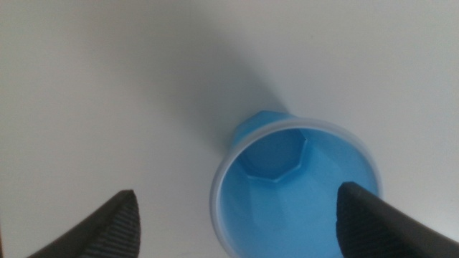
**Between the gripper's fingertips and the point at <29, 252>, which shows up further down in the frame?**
the point at <29, 252>

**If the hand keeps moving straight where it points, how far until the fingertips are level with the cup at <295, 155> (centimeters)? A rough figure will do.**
9 centimeters

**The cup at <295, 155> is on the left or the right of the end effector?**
right

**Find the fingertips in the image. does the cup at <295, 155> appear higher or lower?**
higher

